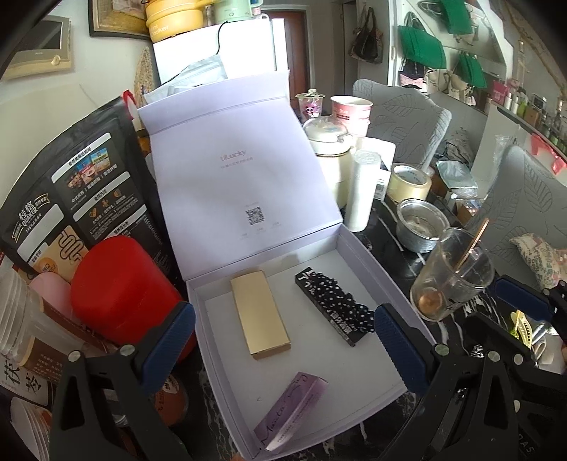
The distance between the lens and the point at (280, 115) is 29.1 cm.
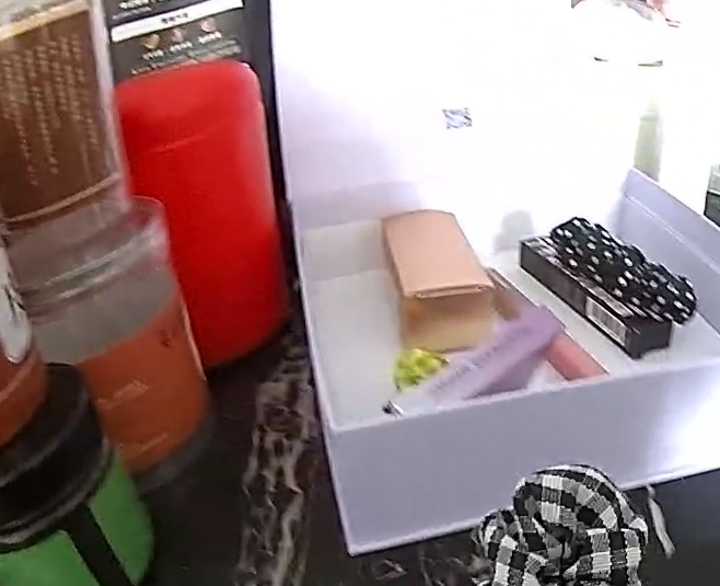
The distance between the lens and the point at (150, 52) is 39.1 cm.
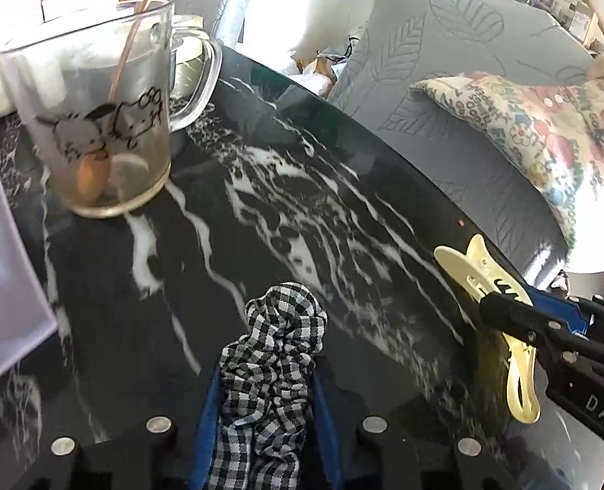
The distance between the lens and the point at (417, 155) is 38.7 cm.
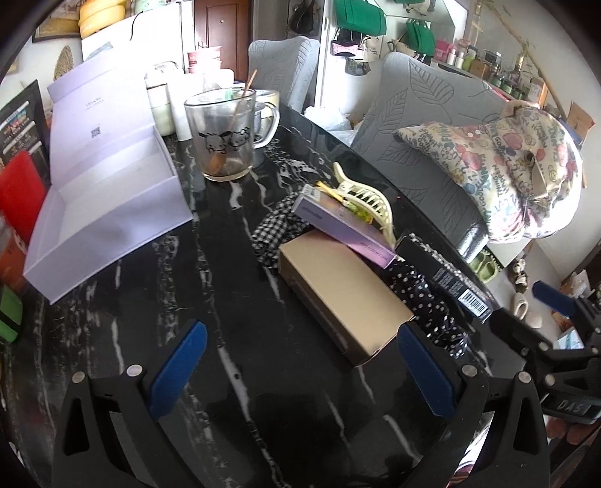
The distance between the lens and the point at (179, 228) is 22.3 cm.
